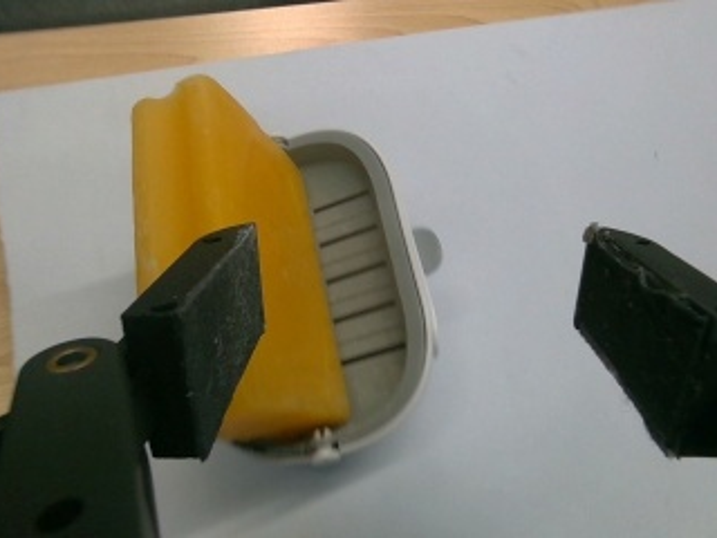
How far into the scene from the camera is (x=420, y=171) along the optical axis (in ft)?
0.87

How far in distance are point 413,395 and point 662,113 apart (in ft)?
0.92

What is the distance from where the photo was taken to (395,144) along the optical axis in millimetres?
272

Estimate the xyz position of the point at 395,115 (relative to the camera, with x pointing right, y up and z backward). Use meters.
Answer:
(0.022, 0.089, -0.281)

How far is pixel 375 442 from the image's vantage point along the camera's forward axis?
7.99 inches

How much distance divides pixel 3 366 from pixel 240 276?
7.03 inches

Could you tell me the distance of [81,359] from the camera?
75 mm

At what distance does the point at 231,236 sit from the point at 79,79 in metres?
0.25

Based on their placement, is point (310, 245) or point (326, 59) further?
point (326, 59)

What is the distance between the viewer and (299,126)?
0.27 m

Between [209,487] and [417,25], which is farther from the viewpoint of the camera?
[417,25]

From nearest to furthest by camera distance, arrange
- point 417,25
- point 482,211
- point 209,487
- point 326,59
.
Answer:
1. point 209,487
2. point 482,211
3. point 326,59
4. point 417,25

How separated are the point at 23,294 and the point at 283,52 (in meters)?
0.19

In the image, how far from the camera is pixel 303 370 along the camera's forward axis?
0.521ft

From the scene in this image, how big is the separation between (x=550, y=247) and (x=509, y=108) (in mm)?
98

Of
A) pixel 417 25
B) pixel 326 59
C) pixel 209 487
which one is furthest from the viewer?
pixel 417 25

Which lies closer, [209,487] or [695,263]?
[209,487]

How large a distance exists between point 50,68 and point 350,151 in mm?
197

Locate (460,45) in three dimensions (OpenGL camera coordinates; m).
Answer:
(0.067, 0.147, -0.314)

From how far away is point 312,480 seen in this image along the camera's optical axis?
0.639 ft

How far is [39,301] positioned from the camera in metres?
0.21

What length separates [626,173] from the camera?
0.29m

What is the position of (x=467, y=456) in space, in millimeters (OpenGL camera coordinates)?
(47, -80, -205)
